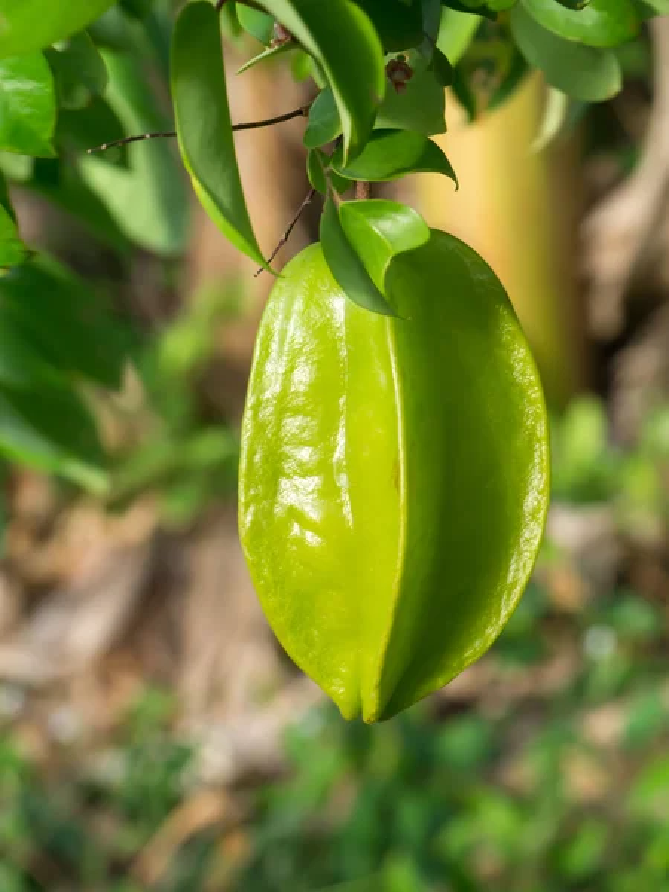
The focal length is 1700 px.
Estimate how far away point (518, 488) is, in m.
0.377
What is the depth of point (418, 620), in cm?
37.4
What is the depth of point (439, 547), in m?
0.374
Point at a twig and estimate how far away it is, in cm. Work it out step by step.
Location: (235, 127)
Edge pixels: (86, 150), (306, 112)
Apparent size = √((306 - 86)² + (150 - 112)²) = 223 px
True size ≈ 4.8 cm
Depth = focal length · true size / apparent size = 1700 · 4.8 / 223 = 36.6 cm
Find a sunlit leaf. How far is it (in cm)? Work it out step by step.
Location: (394, 158)
Edge pixels: (332, 162), (445, 155)
Apparent size = √((445 - 332)² + (162 - 155)²) = 113 px
True size ≈ 2.4 cm
Depth = focal length · true size / apparent size = 1700 · 2.4 / 113 = 36.1 cm
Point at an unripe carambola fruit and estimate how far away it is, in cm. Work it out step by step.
Location: (391, 473)
Edge pixels: (378, 718), (405, 254)
Apparent size = √((405 - 378)² + (718 - 254)²) = 465 px
True size ≈ 10.3 cm
Depth = focal length · true size / apparent size = 1700 · 10.3 / 465 = 37.7 cm
